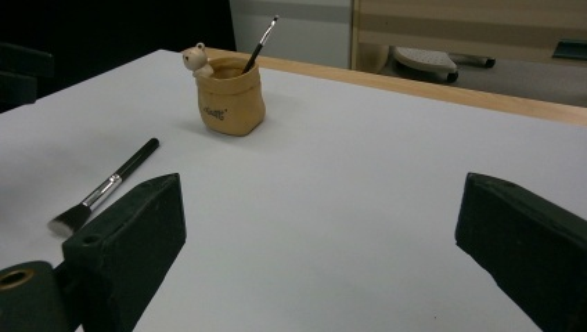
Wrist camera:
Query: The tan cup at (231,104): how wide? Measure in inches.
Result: About 3.0 in across.
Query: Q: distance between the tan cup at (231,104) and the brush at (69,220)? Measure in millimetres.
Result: That's roughly 196 mm.
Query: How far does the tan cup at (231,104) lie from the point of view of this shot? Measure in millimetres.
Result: 350 mm.
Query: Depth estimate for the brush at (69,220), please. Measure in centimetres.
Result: 27.0 cm from the camera.
